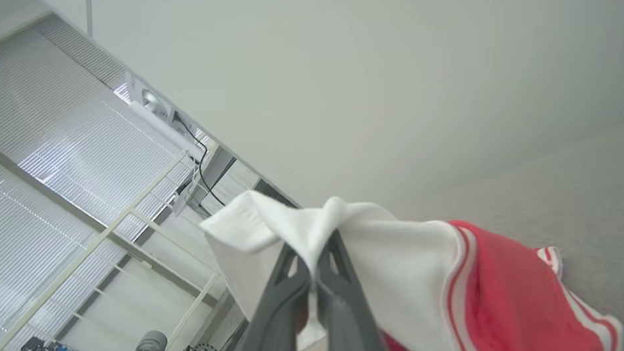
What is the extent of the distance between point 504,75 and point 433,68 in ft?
0.393

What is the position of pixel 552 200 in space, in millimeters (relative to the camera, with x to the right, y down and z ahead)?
(254, 26, 344)

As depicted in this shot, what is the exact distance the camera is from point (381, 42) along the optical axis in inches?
25.05

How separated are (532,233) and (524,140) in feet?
1.235

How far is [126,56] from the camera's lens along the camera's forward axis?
0.853 meters

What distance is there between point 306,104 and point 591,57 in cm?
53.0

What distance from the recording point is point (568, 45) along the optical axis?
0.518 m

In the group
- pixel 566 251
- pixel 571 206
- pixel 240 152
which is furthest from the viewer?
pixel 240 152

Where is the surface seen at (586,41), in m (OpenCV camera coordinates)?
(0.416, -0.204, 0.505)

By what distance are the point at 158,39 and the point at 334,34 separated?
1.556 feet

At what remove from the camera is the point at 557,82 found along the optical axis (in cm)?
55.5

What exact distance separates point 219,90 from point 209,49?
10.5cm

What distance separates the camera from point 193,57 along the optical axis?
33.24 inches

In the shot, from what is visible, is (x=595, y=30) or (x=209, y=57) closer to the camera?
(x=595, y=30)

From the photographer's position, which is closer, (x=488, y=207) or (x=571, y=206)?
(x=571, y=206)

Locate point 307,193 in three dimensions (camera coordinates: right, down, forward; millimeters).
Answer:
(-17, 56, 1005)

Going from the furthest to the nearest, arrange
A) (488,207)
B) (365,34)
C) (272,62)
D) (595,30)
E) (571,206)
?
(272,62) → (365,34) → (595,30) → (488,207) → (571,206)

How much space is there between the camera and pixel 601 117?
55.7 centimetres

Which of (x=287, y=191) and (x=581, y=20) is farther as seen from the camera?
(x=287, y=191)

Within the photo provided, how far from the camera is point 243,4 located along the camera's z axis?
0.701 meters

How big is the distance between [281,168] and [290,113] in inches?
8.01

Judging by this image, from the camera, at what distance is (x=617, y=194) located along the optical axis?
0.283 meters

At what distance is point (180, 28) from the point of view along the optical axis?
0.800m
